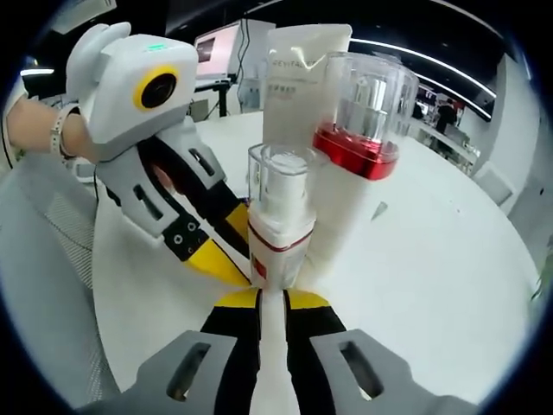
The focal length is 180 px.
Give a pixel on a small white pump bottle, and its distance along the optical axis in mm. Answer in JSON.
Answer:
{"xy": [281, 216], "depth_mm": 79}

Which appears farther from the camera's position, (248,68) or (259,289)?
(248,68)

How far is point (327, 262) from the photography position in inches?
4.34

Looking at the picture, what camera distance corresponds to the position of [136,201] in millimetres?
87

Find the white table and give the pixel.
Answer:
[432, 285]

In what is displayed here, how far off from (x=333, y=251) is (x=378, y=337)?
105 mm

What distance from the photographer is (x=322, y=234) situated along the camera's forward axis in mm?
98

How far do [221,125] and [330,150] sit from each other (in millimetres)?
494

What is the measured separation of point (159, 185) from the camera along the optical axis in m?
0.10

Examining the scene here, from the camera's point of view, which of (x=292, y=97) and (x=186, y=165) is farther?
(x=186, y=165)

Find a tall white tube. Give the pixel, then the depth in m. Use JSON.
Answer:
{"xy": [298, 69], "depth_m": 0.080}

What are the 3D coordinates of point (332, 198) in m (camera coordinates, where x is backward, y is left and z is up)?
(-0.083, -0.027, 0.005)

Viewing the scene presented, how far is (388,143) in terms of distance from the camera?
0.07m

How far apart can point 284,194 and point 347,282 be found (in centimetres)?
13.3

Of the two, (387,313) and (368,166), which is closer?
(368,166)

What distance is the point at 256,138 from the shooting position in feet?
1.34

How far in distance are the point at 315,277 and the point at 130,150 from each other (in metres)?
0.16

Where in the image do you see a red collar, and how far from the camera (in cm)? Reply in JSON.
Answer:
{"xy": [356, 153], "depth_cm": 6.6}

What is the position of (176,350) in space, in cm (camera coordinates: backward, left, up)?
(-4.5, 3.6, -5.2)

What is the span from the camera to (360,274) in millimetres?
162

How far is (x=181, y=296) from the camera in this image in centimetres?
13.4
